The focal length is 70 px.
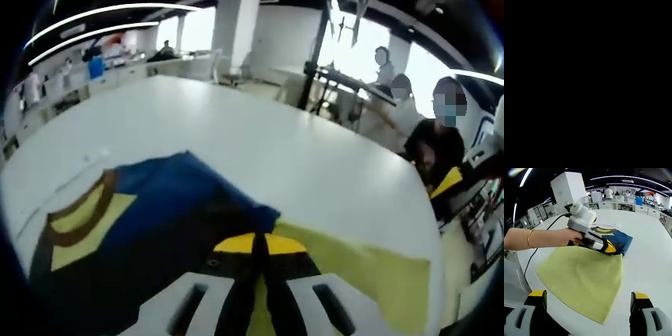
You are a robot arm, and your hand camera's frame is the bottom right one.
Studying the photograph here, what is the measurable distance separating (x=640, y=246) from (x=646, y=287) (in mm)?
195

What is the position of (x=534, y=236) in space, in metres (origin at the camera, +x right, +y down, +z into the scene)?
(-0.161, -0.052, 0.176)

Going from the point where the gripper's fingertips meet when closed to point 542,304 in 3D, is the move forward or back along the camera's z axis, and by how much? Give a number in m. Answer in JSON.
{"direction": "back", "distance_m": 0.068}

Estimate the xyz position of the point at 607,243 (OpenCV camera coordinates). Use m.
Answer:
(0.063, -0.030, 0.234)

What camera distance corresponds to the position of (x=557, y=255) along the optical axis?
34.1 cm

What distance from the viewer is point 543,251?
0.40 metres

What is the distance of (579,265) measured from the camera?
268 mm

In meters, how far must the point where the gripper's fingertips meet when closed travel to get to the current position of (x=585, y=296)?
0.08

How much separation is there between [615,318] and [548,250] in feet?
1.50

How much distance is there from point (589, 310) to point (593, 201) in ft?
8.81

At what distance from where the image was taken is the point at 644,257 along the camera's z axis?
8.99 inches

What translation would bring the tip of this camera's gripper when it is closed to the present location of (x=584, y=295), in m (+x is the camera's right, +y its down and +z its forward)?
(-0.020, 0.057, 0.057)

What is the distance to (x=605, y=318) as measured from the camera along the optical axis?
121mm

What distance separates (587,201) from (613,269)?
8.843ft

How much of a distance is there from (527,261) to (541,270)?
0.22 metres

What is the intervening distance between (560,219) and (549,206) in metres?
5.89

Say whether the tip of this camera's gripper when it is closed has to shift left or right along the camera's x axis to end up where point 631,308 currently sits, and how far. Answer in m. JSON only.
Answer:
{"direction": "right", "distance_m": 0.047}

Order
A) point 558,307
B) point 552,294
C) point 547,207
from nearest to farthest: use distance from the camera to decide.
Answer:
point 558,307
point 552,294
point 547,207

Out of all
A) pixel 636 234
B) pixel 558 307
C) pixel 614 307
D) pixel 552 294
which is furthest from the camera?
pixel 636 234

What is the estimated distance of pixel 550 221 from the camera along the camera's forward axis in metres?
1.17

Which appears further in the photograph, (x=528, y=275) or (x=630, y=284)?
(x=528, y=275)

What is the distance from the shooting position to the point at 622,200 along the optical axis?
5.268 feet

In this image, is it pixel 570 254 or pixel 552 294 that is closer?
pixel 552 294

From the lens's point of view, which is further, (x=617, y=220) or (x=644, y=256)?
(x=617, y=220)

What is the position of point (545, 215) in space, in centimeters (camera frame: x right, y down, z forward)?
(-375.5, -335.0, 519.8)

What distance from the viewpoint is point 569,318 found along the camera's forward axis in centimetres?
13.3

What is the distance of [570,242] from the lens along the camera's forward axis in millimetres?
232
